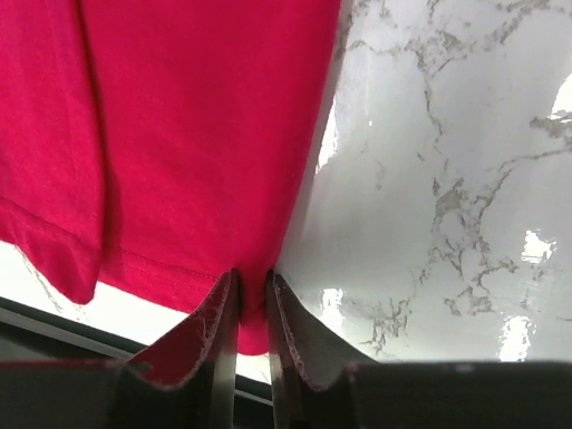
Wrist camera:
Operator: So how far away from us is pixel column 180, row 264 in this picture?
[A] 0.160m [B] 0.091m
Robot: A
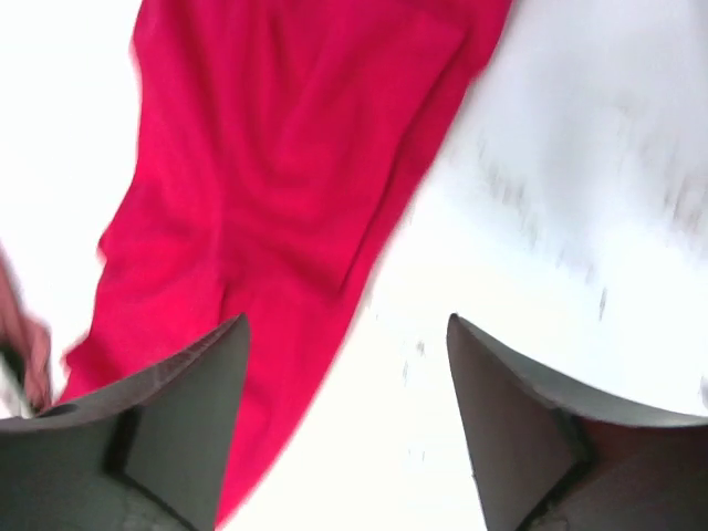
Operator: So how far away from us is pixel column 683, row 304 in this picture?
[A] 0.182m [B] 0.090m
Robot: A
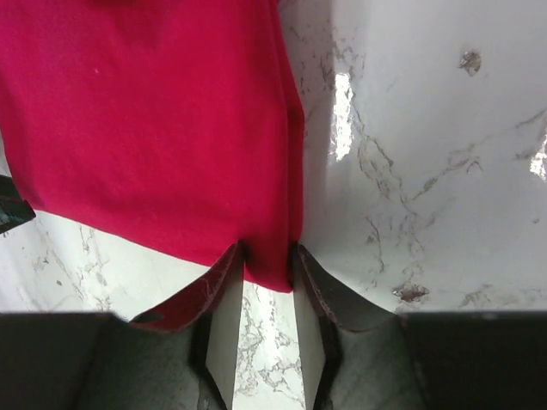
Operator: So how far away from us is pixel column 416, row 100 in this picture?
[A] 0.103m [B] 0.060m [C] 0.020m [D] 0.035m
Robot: A
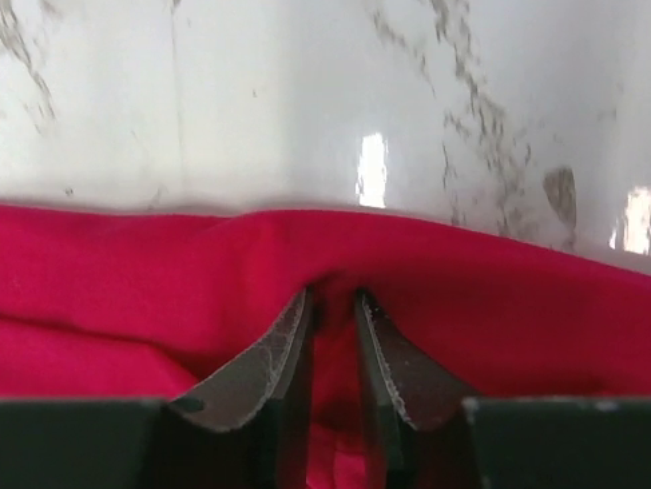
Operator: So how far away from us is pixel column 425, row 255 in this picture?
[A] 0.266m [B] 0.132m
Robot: B
